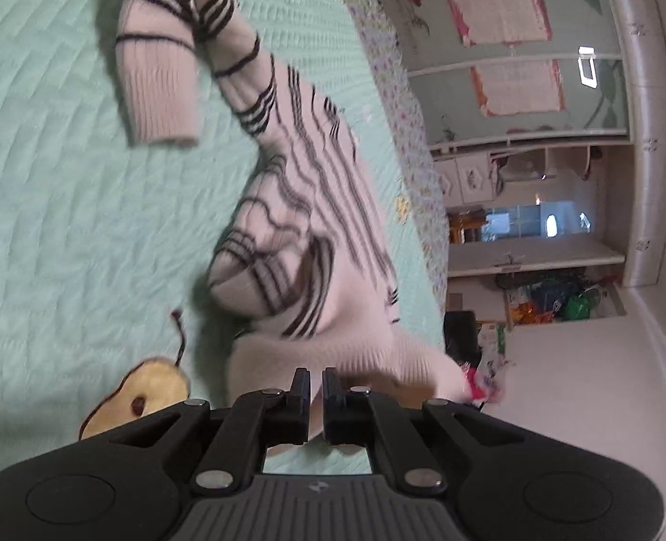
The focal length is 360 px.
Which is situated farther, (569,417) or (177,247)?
(569,417)

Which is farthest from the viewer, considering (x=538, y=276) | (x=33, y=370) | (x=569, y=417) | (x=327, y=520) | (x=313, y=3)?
(x=538, y=276)

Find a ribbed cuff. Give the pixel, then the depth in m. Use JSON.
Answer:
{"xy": [156, 95], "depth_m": 0.180}

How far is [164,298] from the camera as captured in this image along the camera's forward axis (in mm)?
198

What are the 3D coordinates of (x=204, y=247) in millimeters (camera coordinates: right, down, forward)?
(-89, -17, 235)

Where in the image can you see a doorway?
(528,224)

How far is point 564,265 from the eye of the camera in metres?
2.237

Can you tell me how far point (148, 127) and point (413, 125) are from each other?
1.187m

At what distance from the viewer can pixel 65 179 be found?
0.460ft

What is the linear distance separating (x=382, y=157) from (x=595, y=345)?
2360 mm

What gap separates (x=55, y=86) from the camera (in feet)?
0.421

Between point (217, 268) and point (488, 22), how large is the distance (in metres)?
2.358

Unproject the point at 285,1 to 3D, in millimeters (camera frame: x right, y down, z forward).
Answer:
(-62, -389, 396)

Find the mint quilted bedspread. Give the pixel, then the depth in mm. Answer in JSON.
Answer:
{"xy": [61, 252], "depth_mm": 137}

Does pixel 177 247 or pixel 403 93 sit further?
pixel 403 93

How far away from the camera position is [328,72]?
509 mm

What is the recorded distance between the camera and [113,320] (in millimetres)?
162

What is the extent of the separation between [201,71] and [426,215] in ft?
3.333

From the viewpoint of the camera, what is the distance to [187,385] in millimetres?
203

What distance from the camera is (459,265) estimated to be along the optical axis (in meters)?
2.797
